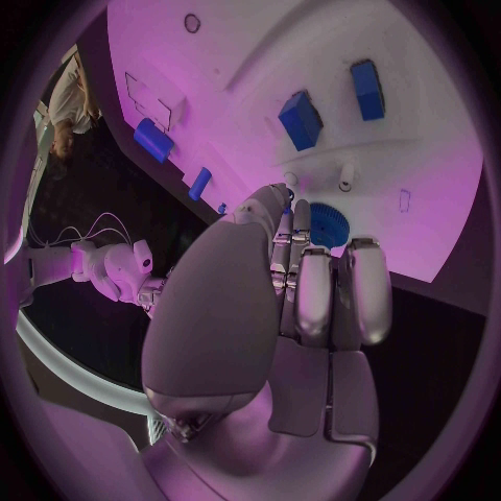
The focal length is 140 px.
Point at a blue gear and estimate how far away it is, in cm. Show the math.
Location: (330, 225)
Opposite edges: (329, 206), (330, 249)
Apparent span = √((330 - 329)² + (249 - 206)²) = 43 px
Physical span ≈ 4.0 cm
Depth = focal length · physical span / apparent span = 140 · 4.0 / 43 = 13.0 cm
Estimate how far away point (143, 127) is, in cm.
13.3
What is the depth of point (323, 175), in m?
0.102
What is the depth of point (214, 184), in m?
0.201
